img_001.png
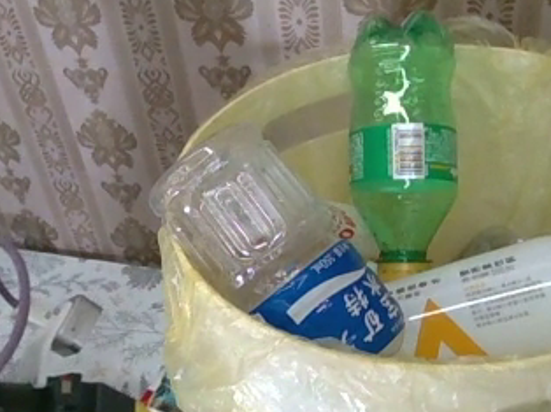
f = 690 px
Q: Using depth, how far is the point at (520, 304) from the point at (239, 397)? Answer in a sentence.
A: The vector from the point at (520, 304) to the point at (239, 397) has a length of 5.5 inches.
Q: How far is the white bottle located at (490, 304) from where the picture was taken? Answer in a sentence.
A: In this image, the depth of the white bottle located at (490, 304) is roughly 13.1 inches.
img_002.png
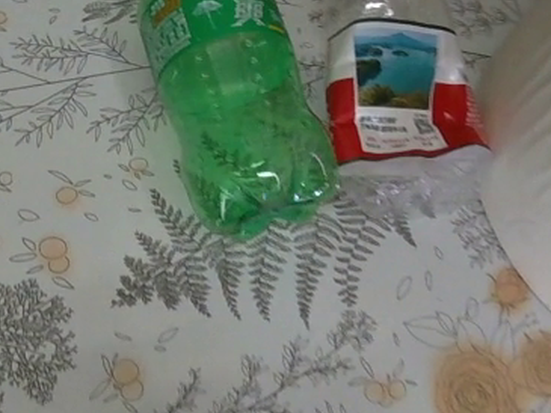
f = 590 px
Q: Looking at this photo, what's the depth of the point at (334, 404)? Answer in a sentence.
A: In this image, the depth of the point at (334, 404) is roughly 9.7 inches.
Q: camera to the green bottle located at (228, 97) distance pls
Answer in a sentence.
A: The distance between the lens and the green bottle located at (228, 97) is 8.8 inches.
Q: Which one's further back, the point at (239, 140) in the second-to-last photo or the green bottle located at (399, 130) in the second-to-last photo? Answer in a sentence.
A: Depth comparison of the point at (239, 140) in the second-to-last photo and the green bottle located at (399, 130) in the second-to-last photo: the farther is the green bottle located at (399, 130) in the second-to-last photo.
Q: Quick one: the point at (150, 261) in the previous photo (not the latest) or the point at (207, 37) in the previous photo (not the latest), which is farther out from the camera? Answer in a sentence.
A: Of the point at (207, 37) in the previous photo (not the latest) and the point at (150, 261) in the previous photo (not the latest), the more distant from the viewpoint is the point at (150, 261) in the previous photo (not the latest).
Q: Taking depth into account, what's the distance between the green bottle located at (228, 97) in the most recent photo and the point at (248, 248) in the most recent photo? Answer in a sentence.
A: The direct distance between the green bottle located at (228, 97) in the most recent photo and the point at (248, 248) in the most recent photo works out to 2.8 inches.
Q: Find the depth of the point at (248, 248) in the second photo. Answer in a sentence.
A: Seen from the camera, the point at (248, 248) in the second photo lies at a depth of 10.3 inches.
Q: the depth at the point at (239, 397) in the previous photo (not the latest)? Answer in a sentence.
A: The distance between the lens and the point at (239, 397) in the previous photo (not the latest) is 10.9 inches.
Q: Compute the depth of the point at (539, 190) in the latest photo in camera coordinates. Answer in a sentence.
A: Along the camera's viewing axis, the point at (539, 190) in the latest photo is 10.1 inches out.
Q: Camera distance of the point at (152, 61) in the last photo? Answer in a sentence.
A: The camera sees the point at (152, 61) in the last photo at a depth of 9.6 inches.
